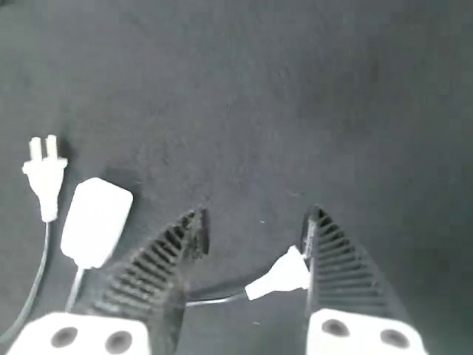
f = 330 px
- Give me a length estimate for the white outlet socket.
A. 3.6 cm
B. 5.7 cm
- B
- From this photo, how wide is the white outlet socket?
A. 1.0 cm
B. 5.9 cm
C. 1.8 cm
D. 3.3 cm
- D
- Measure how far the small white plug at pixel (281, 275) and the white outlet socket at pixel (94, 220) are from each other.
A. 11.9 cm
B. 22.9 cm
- A
